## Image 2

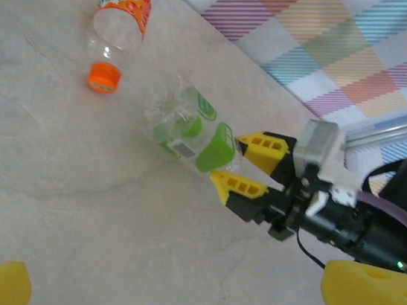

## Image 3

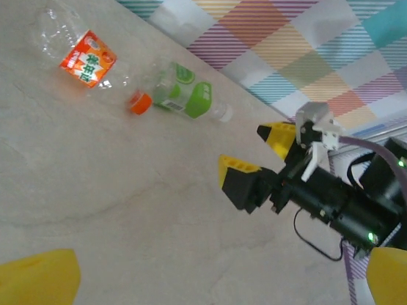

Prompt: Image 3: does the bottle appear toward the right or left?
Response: Left.

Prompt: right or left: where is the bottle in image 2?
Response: Left.

